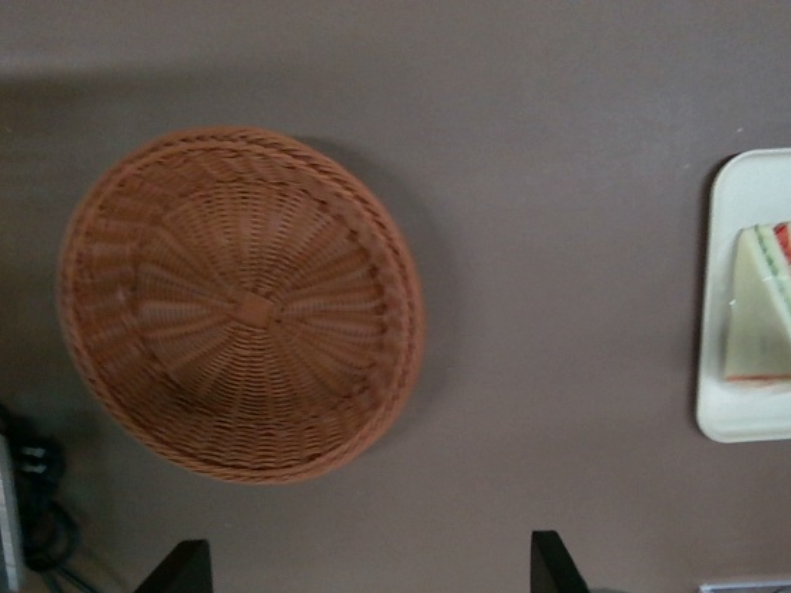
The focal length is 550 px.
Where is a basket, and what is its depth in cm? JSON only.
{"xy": [243, 307], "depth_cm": 48.2}
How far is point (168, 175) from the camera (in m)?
0.427
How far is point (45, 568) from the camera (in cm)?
54.7
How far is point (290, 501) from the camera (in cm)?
54.6
